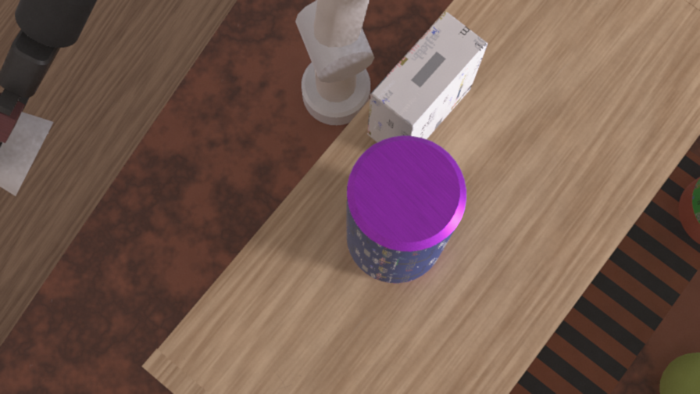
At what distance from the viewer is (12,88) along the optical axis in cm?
70.0

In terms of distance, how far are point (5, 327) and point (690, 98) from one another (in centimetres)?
150.5

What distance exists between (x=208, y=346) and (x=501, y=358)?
7.65 inches

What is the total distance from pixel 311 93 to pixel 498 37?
391mm

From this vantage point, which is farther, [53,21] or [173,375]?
[53,21]

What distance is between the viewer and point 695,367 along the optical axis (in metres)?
0.88

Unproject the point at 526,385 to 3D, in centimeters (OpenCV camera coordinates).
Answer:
(19.2, 20.6, 94.2)

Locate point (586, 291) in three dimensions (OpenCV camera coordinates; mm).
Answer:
(265, 106, 968)

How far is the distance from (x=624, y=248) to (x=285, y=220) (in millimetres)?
528

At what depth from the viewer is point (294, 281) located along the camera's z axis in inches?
22.91

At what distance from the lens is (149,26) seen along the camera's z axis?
1912 mm

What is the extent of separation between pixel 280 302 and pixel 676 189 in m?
0.60

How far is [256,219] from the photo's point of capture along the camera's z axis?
986 mm

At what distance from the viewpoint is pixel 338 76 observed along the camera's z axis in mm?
882

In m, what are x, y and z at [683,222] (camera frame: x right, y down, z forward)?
(0.380, 0.029, 0.981)

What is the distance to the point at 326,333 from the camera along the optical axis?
573 mm

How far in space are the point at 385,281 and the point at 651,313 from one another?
0.50 meters

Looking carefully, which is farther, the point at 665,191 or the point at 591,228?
the point at 665,191

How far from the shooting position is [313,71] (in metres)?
0.99

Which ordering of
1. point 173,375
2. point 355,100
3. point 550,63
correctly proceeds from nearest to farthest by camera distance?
1. point 173,375
2. point 550,63
3. point 355,100

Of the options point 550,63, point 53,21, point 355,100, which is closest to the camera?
point 550,63

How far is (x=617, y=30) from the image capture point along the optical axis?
0.63 m
